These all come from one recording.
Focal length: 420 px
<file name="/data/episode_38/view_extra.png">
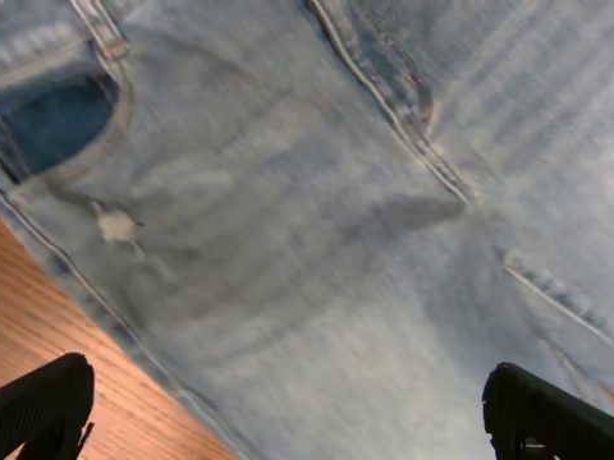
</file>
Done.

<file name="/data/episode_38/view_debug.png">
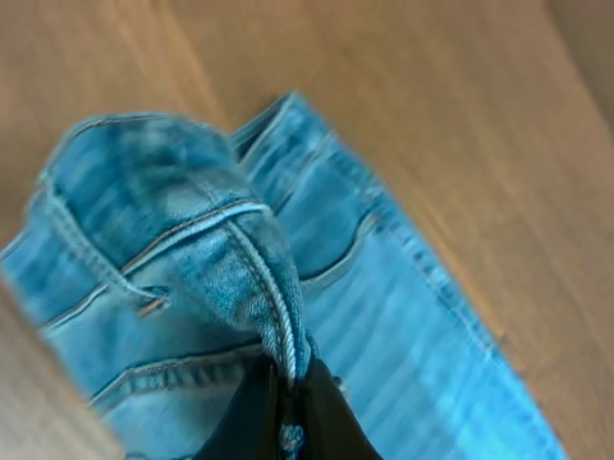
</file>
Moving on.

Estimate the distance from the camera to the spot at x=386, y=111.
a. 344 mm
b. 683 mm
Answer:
a
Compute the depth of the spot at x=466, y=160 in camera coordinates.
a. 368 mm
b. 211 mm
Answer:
a
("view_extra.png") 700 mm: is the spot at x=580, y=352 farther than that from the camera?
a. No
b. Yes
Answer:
a
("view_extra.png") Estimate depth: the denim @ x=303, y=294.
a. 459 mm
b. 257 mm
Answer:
b
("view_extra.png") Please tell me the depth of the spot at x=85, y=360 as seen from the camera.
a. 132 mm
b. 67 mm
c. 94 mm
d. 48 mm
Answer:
c
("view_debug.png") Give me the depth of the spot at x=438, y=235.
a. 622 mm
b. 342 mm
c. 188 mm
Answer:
b
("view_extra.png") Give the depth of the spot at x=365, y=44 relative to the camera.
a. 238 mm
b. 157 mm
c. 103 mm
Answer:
a
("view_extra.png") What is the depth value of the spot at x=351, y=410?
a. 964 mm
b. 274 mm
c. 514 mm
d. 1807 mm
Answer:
b
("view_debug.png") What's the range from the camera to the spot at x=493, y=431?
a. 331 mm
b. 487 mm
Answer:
a
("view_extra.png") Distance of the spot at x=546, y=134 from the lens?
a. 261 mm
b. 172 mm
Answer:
a
